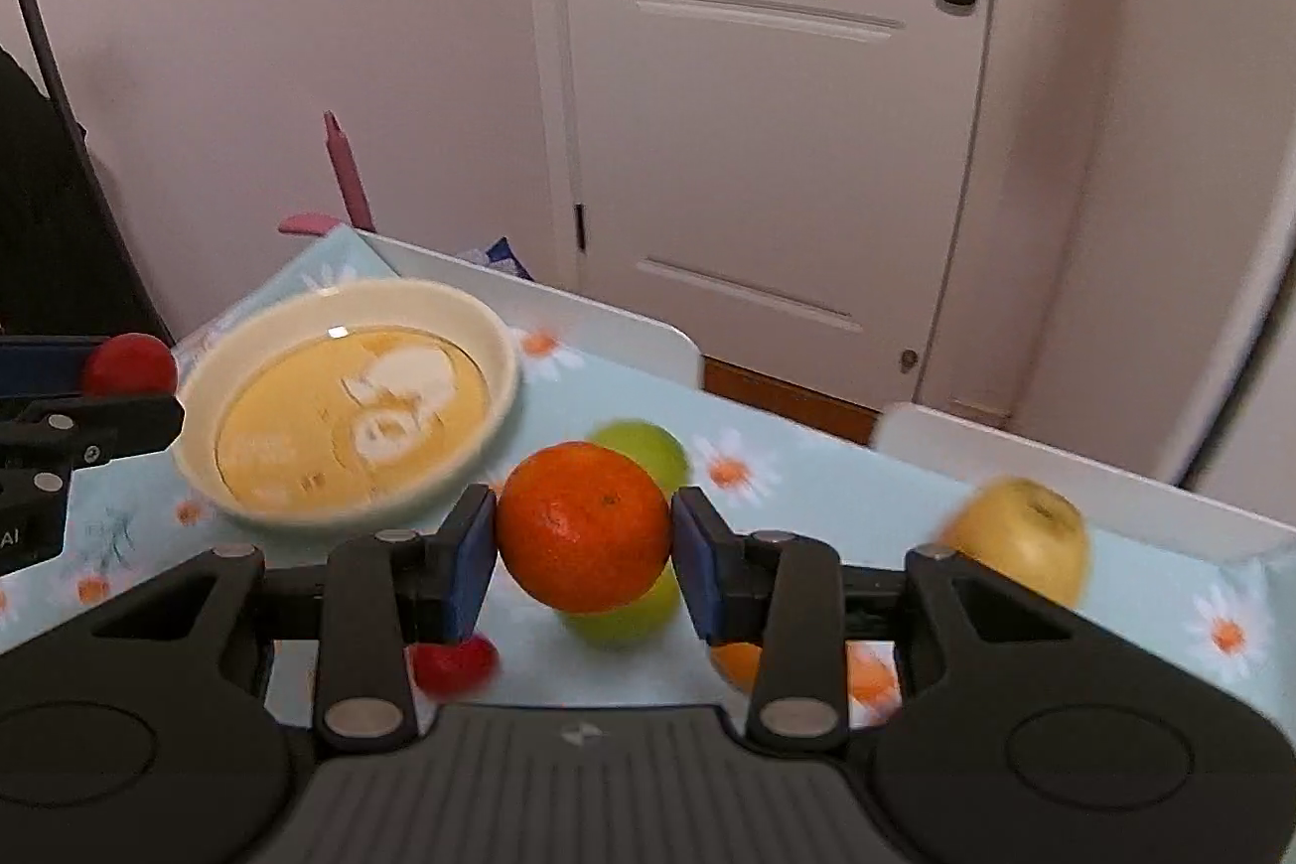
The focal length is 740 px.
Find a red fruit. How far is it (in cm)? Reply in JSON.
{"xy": [129, 364], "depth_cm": 18.6}
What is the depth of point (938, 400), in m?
1.329
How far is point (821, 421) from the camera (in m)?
1.437
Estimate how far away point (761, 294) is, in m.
1.438
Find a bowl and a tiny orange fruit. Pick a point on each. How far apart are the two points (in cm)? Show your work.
Bowl: pixel (350, 311), depth: about 47.1 cm
Tiny orange fruit: pixel (581, 521), depth: about 12.6 cm
Difference in the image plane: about 15.6 cm
Depth difference = 47.1 - 12.6 = 34.5 cm
Total distance = sqrt(difference in the image plane^2 + depth difference^2) = sqrt(15.6^2 + 34.5^2) = 37.9 cm
